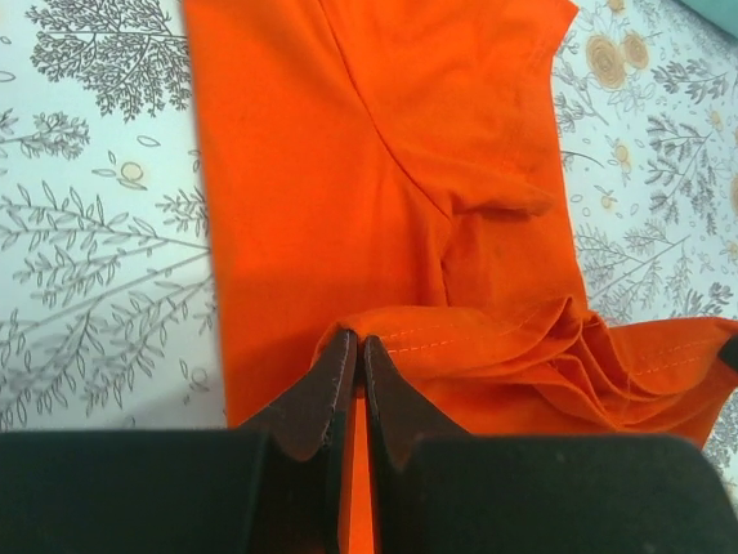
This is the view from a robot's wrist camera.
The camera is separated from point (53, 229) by 18 centimeters.
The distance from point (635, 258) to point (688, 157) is 11 centimeters.
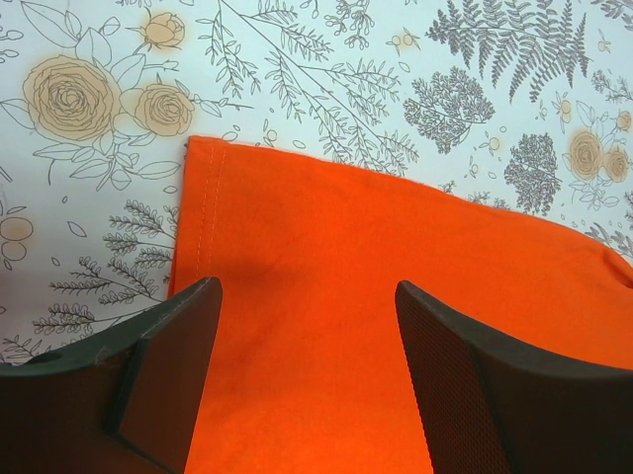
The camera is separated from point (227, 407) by 21 centimeters.
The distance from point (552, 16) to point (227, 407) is 36 centimeters.
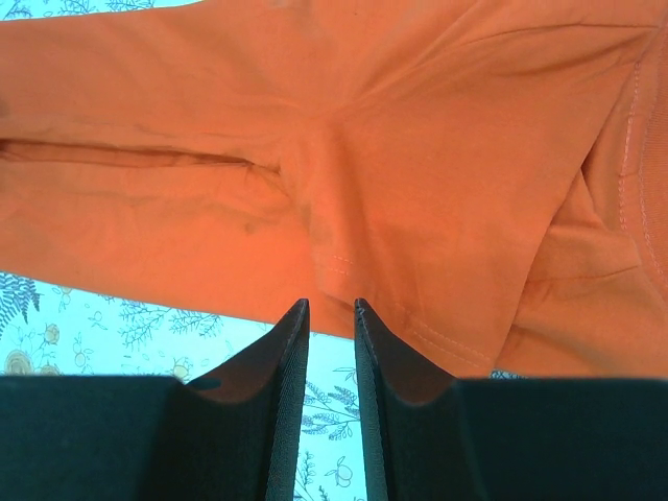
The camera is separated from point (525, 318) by 20 centimeters.
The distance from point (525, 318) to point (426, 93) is 12 centimeters.
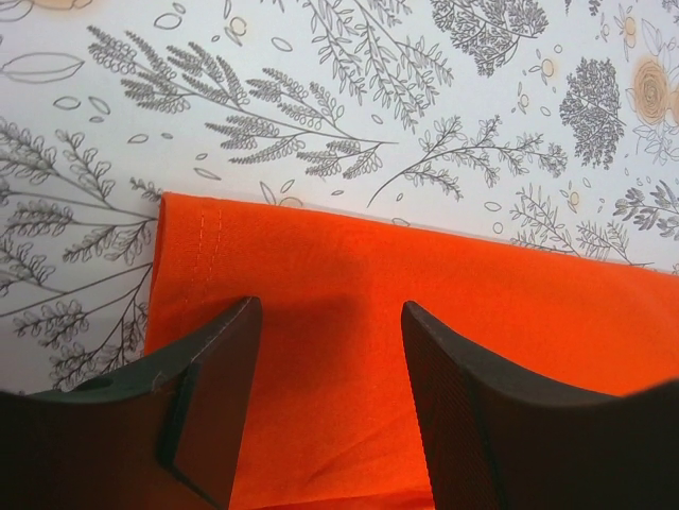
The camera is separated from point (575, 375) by 23 centimeters.
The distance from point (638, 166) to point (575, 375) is 14 centimeters.
